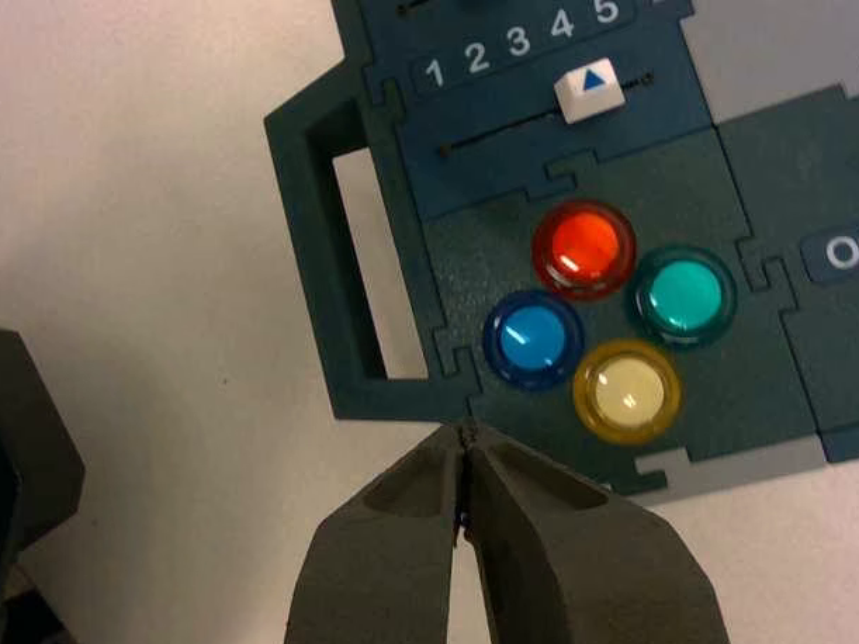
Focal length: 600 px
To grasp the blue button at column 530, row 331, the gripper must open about 2.0 centimeters.
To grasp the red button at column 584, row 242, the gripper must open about 3.1 centimeters.
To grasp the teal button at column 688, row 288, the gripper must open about 2.1 centimeters.
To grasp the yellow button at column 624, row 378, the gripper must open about 3.1 centimeters.
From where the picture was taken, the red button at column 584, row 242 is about 18.3 centimeters away.
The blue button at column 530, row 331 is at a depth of 18.5 centimeters.
